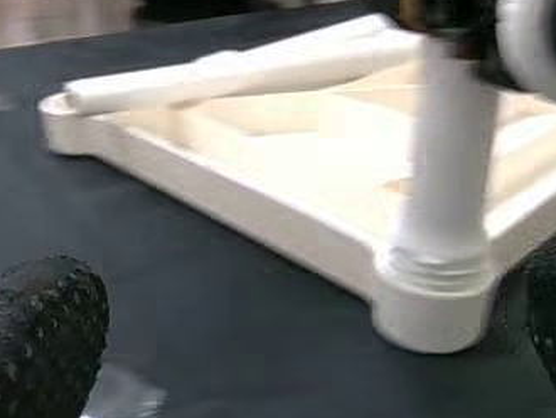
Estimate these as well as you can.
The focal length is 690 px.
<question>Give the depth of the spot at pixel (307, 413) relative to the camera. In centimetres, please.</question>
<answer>28.8</answer>
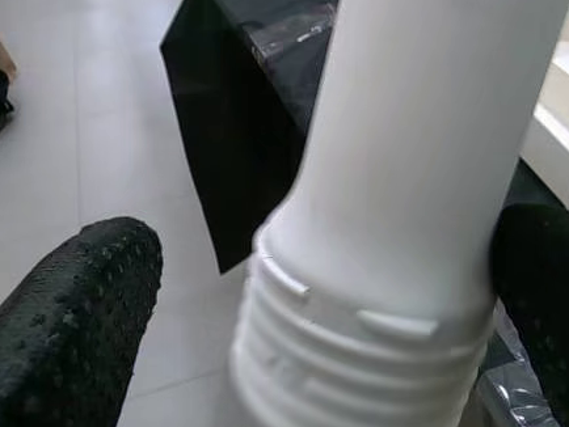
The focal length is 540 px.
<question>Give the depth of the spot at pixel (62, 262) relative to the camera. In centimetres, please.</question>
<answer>8.0</answer>
